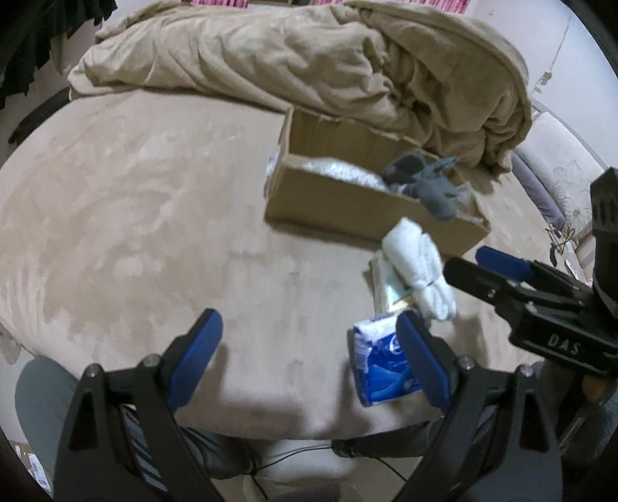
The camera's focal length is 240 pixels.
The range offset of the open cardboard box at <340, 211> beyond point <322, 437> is 0.059 m.
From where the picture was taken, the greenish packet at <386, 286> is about 0.193 m away.
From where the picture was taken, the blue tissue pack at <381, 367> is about 0.158 m away.
